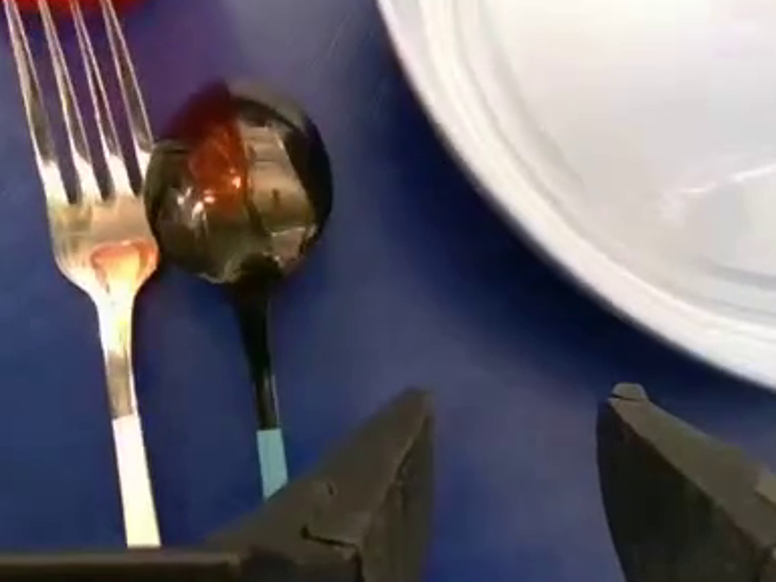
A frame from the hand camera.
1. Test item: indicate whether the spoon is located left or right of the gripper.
left
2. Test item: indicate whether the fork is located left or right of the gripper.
left
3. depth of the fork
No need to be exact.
15 centimetres
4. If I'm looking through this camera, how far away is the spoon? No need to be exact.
14 centimetres
